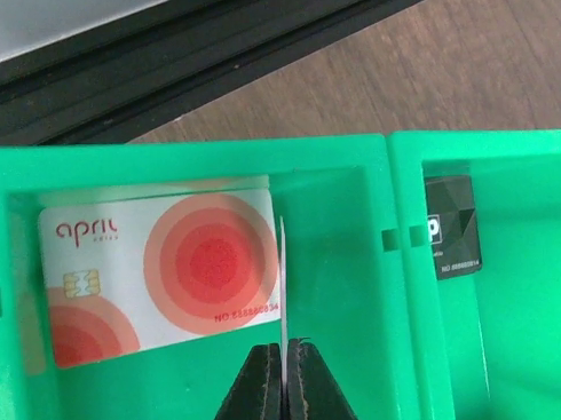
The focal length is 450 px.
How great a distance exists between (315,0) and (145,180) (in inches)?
7.72

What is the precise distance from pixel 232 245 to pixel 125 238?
41 mm

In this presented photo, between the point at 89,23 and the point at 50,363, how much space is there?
0.169 m

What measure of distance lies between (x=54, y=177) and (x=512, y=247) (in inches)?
8.63

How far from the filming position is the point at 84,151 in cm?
10.9

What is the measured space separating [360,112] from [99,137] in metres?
0.132

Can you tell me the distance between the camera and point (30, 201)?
0.395 feet

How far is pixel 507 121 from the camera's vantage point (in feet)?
0.936

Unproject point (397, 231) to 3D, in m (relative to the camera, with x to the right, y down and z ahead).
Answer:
(0.038, 0.007, 0.145)

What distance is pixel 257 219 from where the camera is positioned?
7.22 inches

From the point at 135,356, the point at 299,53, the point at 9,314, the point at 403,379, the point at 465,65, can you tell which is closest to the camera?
the point at 9,314

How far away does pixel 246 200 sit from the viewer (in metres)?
0.182

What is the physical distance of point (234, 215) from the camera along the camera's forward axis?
179mm

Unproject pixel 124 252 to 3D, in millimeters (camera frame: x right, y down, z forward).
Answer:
(-56, 15, 161)

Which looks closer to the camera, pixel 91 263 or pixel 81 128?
pixel 91 263

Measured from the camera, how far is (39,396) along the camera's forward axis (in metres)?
0.122

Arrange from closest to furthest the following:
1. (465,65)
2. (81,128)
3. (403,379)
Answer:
(403,379) < (81,128) < (465,65)

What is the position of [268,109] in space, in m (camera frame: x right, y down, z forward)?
(-0.006, -0.049, 0.218)

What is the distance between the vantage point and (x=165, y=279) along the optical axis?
0.166 meters

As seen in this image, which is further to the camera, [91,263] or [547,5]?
[547,5]

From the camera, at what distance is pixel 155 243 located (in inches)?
6.50

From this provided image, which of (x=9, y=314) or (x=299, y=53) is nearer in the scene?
(x=9, y=314)

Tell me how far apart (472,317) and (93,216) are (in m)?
0.208
